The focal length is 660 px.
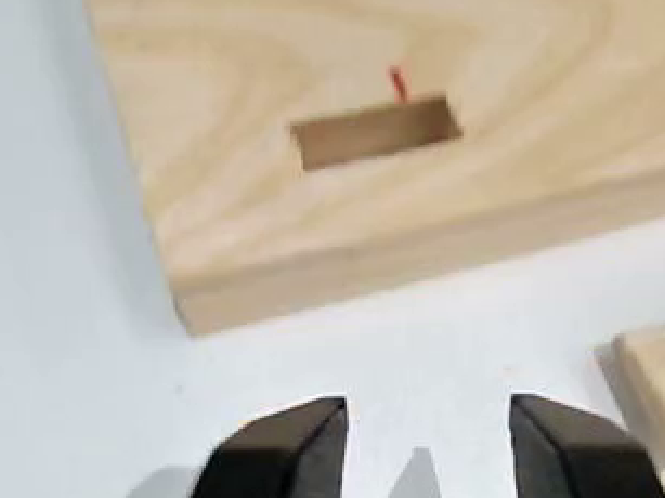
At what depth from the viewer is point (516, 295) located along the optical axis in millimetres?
166

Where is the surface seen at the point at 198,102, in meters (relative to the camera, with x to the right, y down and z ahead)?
(-0.028, -0.030, 0.156)

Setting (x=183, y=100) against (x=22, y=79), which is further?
(x=22, y=79)

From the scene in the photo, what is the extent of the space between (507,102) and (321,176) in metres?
0.048

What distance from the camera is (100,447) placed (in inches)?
5.90

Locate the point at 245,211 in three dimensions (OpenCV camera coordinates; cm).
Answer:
(-1.8, -0.7, 14.5)

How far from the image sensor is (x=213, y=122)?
6.07 inches

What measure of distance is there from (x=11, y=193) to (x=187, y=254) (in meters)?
0.065

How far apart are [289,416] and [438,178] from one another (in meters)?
0.079

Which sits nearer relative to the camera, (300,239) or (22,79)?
(300,239)

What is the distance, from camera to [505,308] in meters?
0.164

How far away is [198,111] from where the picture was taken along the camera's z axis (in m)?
0.155

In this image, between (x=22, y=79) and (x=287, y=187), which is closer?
(x=287, y=187)

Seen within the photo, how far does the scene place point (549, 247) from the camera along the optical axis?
6.71 inches

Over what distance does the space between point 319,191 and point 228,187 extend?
0.019 m

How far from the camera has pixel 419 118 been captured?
15.8 centimetres

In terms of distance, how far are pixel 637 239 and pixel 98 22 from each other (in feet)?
0.463

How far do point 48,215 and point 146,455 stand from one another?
66mm

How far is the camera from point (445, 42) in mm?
164

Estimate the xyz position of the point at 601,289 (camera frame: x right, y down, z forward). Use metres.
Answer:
(0.071, 0.010, 0.166)

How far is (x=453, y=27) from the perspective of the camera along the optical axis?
166 millimetres
